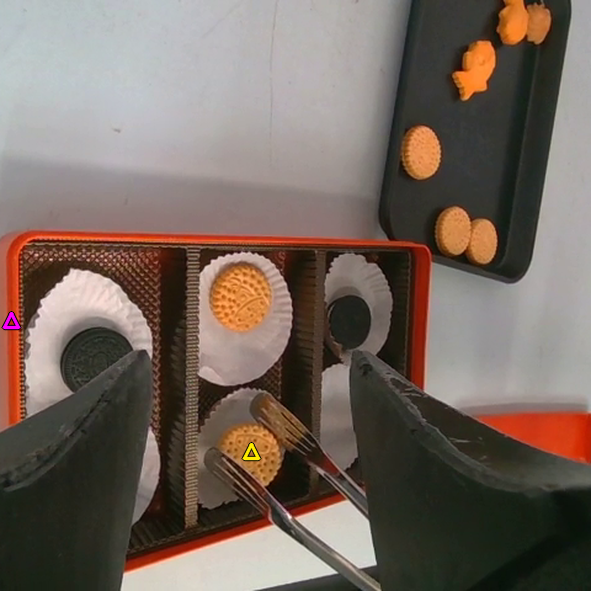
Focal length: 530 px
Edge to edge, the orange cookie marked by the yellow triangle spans three centimetres.
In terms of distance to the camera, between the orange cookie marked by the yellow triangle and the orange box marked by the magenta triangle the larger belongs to the orange cookie.
